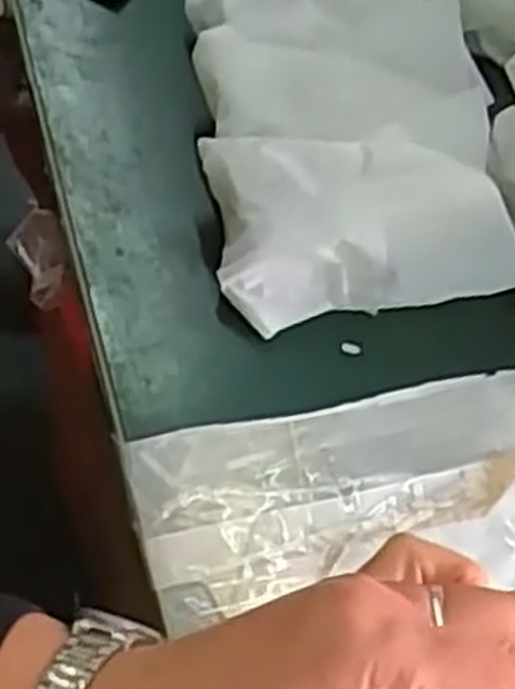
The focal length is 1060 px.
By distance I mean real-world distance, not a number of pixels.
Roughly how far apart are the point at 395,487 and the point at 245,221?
11.8 cm

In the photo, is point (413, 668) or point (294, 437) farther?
point (294, 437)

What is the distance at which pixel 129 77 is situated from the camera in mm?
502

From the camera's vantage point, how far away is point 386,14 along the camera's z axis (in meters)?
0.48

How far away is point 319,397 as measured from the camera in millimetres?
404

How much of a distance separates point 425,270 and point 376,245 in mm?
25

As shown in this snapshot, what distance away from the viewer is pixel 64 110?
498 millimetres

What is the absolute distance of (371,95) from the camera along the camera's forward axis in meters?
0.44

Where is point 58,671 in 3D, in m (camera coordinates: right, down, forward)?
(-0.053, 0.087, 0.276)

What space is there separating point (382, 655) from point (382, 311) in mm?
205

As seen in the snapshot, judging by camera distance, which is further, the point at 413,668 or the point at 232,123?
the point at 232,123

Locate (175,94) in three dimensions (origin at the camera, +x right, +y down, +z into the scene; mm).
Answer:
(-37, -113, 487)

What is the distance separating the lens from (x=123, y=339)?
416 mm

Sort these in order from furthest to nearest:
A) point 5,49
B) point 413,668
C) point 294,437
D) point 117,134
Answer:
point 5,49, point 117,134, point 294,437, point 413,668

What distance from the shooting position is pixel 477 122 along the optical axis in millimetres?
452

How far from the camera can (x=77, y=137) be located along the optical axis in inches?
19.01

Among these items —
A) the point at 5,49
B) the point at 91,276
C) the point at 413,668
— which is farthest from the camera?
the point at 5,49

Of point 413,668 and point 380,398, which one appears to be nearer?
point 413,668

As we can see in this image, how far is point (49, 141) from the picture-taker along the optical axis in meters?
0.47

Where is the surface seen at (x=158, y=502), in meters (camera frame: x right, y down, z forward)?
(-0.035, 0.056, 0.371)

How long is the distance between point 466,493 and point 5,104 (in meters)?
0.74

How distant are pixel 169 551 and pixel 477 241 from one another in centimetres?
17.7

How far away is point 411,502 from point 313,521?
0.119 ft
